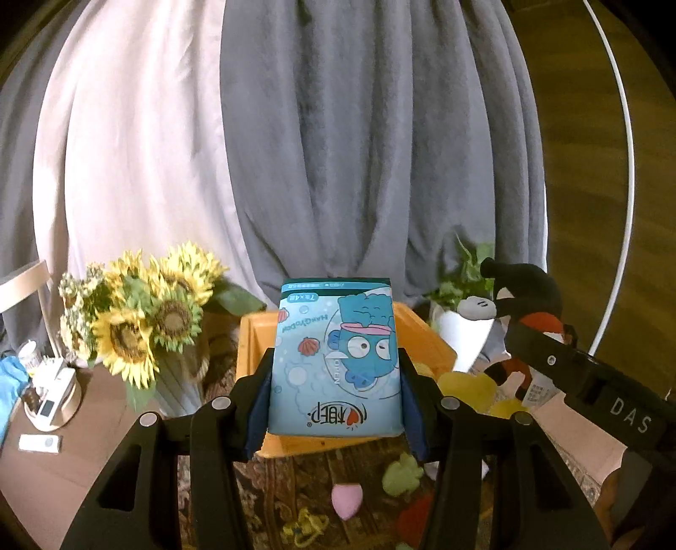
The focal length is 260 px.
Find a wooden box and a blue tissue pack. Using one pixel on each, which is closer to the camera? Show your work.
Wooden box: pixel (422, 334), depth ≈ 40.1 cm
Blue tissue pack: pixel (335, 360), depth ≈ 9.7 cm
Compare the depths: 9.7 < 40.1
Closer to the camera: blue tissue pack
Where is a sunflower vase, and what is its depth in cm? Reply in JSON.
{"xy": [147, 325], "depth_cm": 22.0}
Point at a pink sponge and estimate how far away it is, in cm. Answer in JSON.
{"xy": [346, 501], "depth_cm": 23.2}
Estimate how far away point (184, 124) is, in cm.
31.3
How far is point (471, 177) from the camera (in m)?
0.433
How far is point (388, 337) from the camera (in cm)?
10.5
